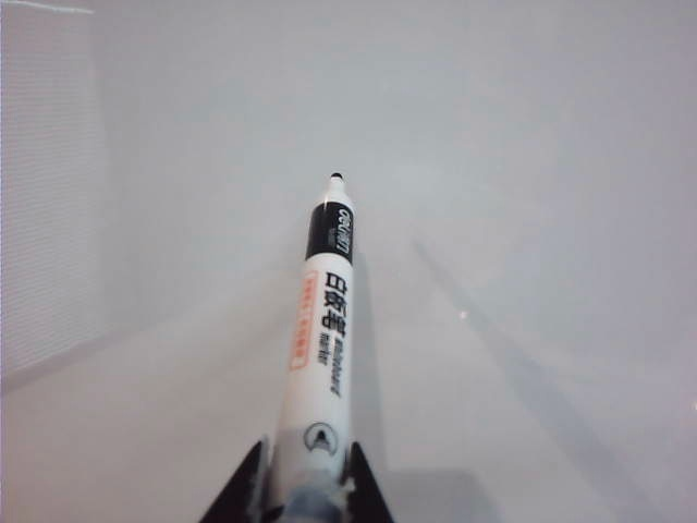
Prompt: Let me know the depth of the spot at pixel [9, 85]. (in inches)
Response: ~11.2 inches

